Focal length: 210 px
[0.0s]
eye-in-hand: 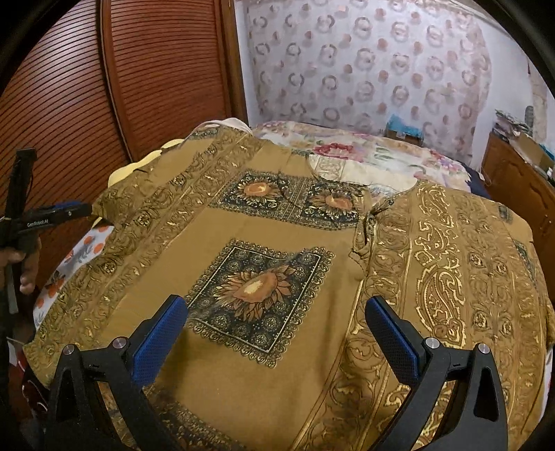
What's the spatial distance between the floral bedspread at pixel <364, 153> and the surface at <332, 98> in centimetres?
About 101.3cm
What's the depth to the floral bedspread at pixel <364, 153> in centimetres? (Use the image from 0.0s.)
About 94.5cm
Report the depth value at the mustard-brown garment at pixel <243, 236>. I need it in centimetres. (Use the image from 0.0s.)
About 22.0cm
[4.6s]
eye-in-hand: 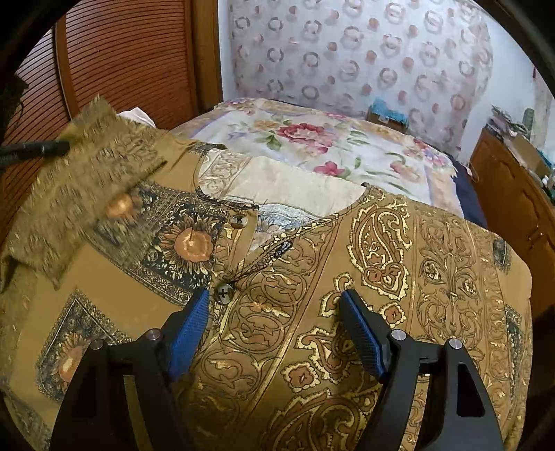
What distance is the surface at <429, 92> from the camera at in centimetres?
About 88.5cm
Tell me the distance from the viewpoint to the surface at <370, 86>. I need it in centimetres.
About 106.7cm
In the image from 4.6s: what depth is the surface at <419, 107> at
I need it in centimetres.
About 98.7cm
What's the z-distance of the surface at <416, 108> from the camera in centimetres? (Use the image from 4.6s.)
About 100.6cm
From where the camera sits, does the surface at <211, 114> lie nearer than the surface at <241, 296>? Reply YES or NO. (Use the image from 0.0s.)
NO
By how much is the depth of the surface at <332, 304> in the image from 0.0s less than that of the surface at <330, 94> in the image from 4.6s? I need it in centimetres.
108.7cm
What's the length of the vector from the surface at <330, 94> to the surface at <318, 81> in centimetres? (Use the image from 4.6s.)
About 13.1cm
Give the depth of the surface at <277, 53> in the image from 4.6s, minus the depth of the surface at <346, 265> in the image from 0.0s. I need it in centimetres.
97.8cm
